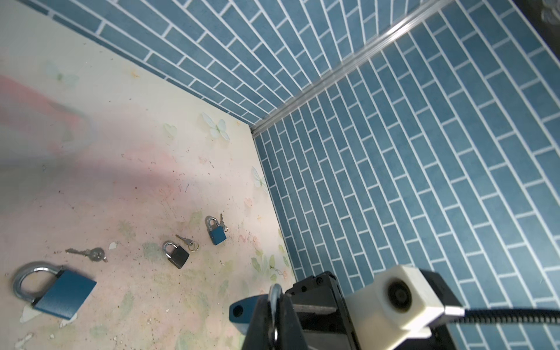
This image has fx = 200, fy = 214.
Camera distance of the spot at (63, 43)?
approx. 35.9 cm
I'd like to know the distance between the spot at (183, 283) and the small silver key @ (90, 254).
approx. 15.7 cm
What's the distance to the small silver key @ (90, 254) from the camera position?
approx. 28.7 cm
